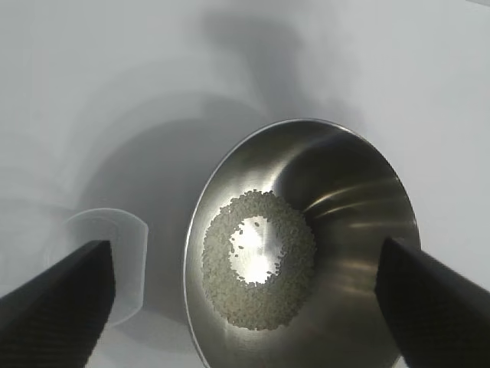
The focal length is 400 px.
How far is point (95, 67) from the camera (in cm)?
33.4
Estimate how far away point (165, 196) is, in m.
0.352
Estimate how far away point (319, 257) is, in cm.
40.4
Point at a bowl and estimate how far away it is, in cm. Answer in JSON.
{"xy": [314, 162], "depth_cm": 36.5}
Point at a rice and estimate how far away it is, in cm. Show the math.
Position in the image: (253, 306)
Edges: (251, 329), (264, 192)
Size in the image = √((264 − 251)² + (329 − 192)²) = 138 px
True size ≈ 12.7 cm
Distance = focal length × true size ÷ size in the image = 400 × 12.7 ÷ 138 = 36.8 cm
